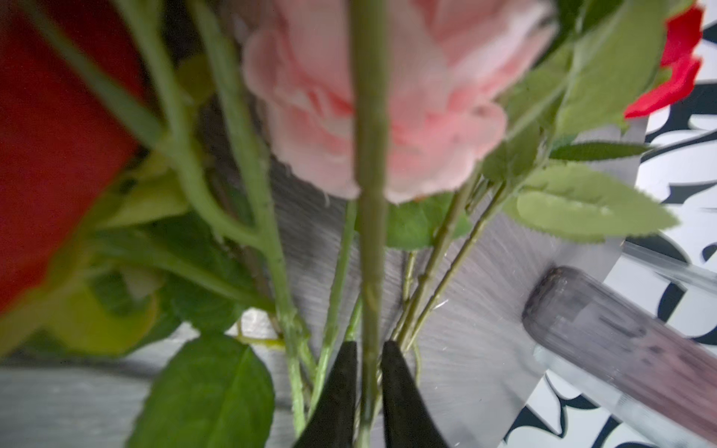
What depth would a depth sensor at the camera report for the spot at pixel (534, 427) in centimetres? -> It's about 65.9 centimeters away.
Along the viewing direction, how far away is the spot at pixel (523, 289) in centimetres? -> Depth: 28.9 centimeters.
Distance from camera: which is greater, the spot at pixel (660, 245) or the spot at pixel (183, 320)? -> The spot at pixel (660, 245) sits farther back.
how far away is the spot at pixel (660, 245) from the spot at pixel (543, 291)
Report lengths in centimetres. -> It's about 55.3 centimeters.
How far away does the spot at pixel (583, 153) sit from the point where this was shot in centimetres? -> I'd say 11.9 centimeters.
